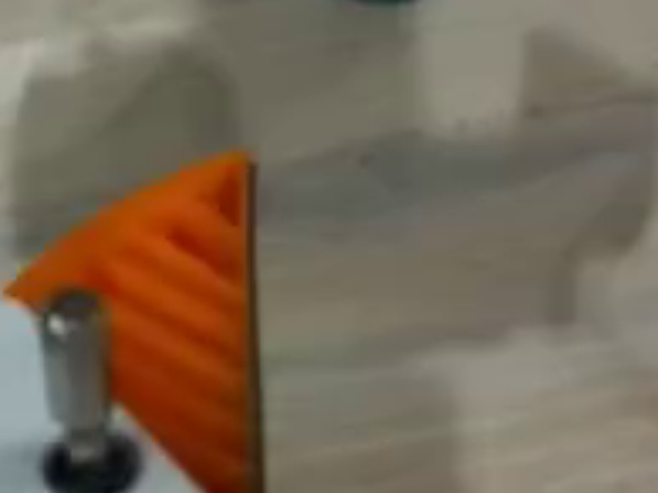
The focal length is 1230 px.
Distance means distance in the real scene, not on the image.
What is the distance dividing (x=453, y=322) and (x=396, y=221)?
3.6 centimetres

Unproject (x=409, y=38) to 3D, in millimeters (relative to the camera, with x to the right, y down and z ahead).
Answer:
(23, -60, 356)

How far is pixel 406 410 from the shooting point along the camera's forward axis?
374mm

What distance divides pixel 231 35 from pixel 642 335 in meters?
0.155

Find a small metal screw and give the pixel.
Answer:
(75, 390)

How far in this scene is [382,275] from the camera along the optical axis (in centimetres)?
36.6

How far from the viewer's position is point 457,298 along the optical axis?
371 mm

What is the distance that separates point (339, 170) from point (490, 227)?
0.161 ft

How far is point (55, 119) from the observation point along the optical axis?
13.48 inches

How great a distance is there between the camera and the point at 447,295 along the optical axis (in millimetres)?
370

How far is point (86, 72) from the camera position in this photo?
34.2 centimetres

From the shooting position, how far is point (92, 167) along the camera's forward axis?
13.63 inches

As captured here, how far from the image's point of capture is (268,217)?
358mm

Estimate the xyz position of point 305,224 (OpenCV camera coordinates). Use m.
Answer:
(-0.007, -0.007, 0.360)
